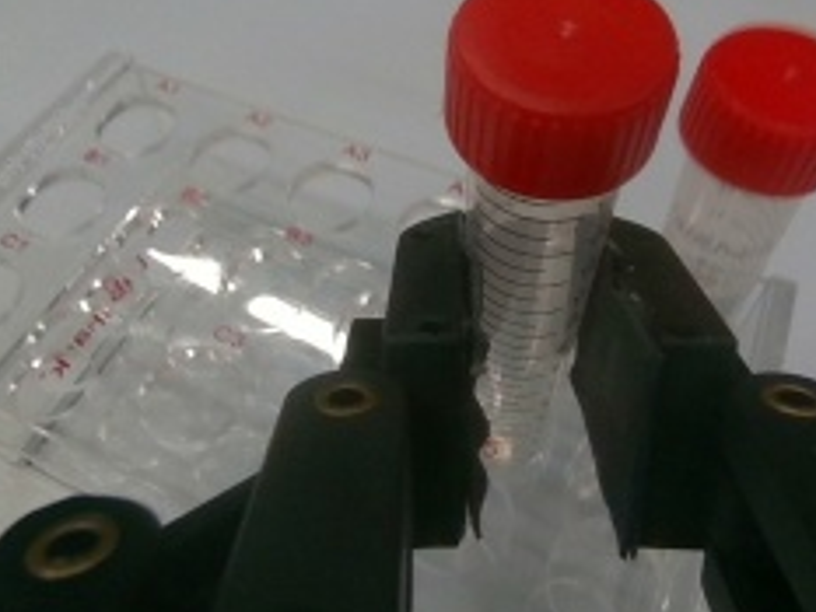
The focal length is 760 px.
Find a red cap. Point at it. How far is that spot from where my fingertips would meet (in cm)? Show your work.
Where the fingertips would meet: at (511, 285), depth ~ 11.2 cm
Red cap: at (562, 40), depth ~ 6.3 cm
Forward = object depth - fingertip depth = 6.3 - 11.2 = -4.9 cm
Right of the fingertips ~ 0.0 cm
Down from the fingertips ~ -2.3 cm
Distance = sqrt(forward**2 + right**2 + down**2) = sqrt((-4.9)**2 + 0.0**2 + (-2.3)**2) = 5.4 cm
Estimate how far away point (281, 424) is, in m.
0.068
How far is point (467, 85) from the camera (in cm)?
6.3
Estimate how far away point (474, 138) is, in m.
0.066
